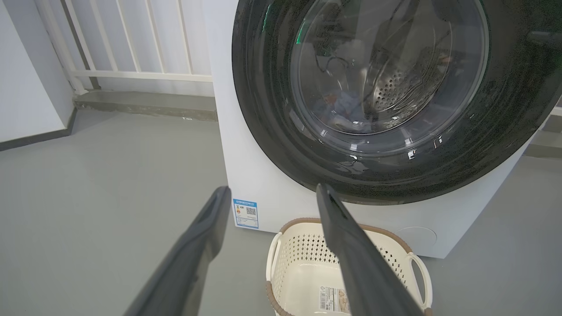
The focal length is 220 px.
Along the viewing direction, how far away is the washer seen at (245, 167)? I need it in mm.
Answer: 481 millimeters
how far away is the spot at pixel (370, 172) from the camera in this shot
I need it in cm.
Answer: 39.2 centimeters
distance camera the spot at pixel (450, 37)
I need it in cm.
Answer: 29.2 centimeters
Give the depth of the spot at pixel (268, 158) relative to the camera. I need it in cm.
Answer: 45.4 centimeters
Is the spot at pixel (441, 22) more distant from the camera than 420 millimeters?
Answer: no
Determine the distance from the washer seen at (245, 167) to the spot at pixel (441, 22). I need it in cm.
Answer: 42.2 centimeters
